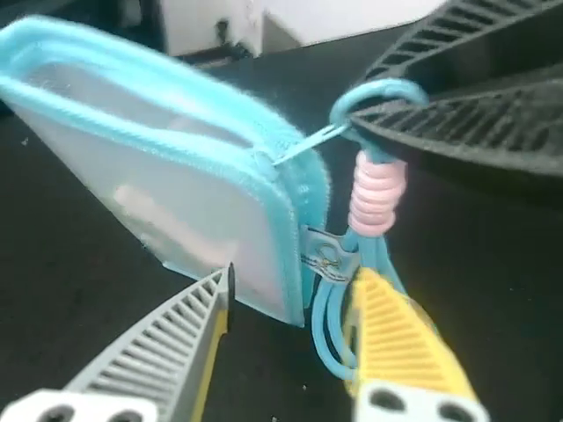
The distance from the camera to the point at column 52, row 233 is 14.4 inches.
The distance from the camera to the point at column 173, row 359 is 3.7 inches.
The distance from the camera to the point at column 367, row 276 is 5.0 inches.
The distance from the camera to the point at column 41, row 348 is 11.5 inches.
